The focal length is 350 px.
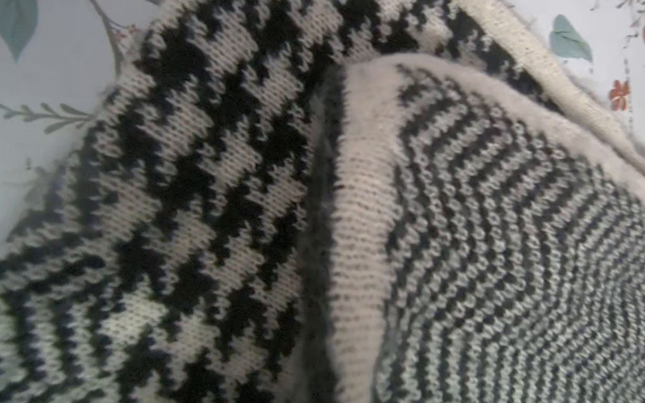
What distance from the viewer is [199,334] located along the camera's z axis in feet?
0.442

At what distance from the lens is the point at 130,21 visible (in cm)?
12.6

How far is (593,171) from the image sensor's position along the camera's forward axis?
0.162 meters

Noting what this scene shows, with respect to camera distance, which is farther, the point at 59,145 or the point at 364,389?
the point at 59,145

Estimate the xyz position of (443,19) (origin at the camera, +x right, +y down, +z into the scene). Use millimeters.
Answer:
(51, -71, 142)

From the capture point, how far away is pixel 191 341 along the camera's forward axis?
13.4cm

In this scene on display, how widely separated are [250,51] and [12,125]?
79 mm

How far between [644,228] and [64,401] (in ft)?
0.871

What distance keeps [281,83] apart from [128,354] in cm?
10.4

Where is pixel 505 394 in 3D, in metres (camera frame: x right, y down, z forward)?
(0.081, 0.080, 0.151)

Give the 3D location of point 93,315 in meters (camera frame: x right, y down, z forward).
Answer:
(-0.076, 0.035, 0.127)

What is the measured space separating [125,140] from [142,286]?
4.7 cm

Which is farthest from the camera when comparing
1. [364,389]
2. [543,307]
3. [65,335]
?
[543,307]

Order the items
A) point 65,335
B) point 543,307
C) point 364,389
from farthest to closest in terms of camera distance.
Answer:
point 543,307
point 65,335
point 364,389

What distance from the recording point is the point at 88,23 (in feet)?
0.409

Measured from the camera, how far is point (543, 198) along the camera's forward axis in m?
0.153

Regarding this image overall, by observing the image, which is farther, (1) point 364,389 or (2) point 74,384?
(2) point 74,384

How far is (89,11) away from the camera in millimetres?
124

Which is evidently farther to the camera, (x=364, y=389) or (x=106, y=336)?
(x=106, y=336)

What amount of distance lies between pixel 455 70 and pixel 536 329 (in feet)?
0.370

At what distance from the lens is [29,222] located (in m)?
0.124

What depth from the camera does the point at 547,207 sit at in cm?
15.3
